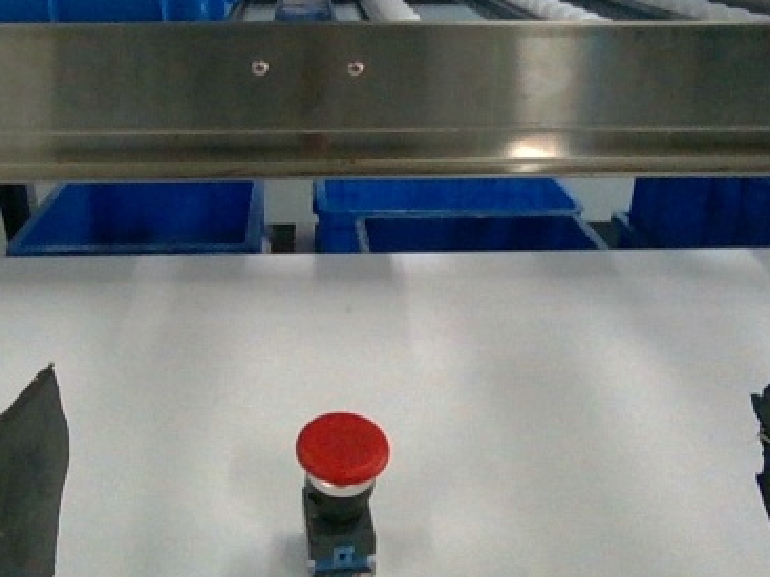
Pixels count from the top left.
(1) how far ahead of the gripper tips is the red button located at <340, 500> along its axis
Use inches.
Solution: 6.6 inches.
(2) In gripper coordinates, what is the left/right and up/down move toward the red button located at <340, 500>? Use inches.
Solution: 0.1 inches left, then 7.7 inches down.
